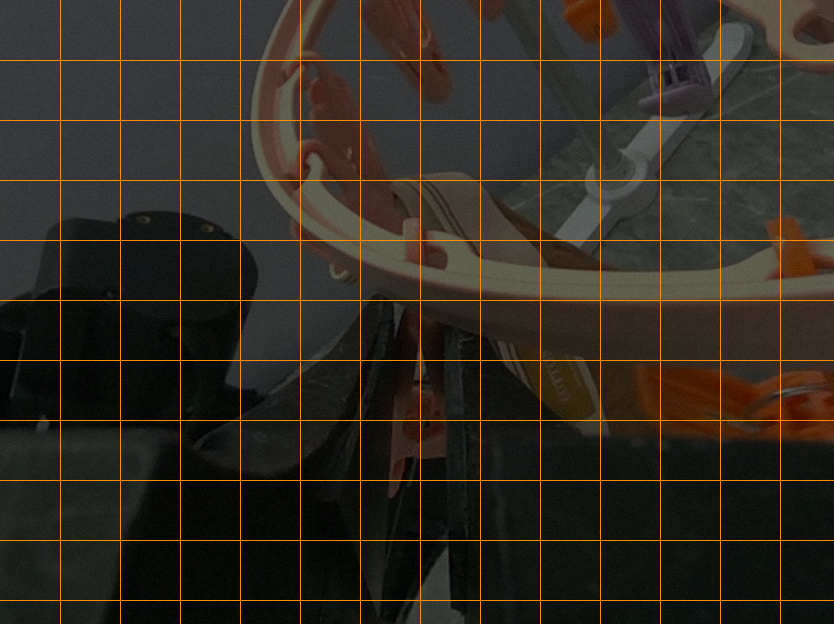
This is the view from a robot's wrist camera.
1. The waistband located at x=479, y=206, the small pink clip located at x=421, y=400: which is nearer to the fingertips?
The small pink clip.
